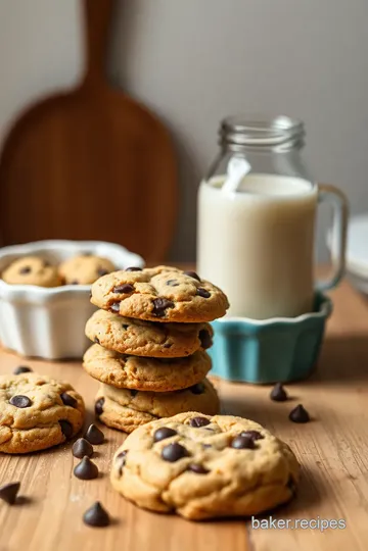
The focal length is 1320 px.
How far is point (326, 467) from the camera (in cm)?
70.3
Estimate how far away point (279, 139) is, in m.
0.808
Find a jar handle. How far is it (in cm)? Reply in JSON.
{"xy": [337, 231], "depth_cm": 86.2}
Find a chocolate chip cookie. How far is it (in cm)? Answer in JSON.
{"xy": [205, 467], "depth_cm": 65.4}
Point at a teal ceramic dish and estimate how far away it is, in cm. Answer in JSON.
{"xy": [269, 346], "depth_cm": 80.0}
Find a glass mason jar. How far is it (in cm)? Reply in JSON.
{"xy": [265, 220], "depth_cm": 79.3}
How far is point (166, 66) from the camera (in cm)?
104.0
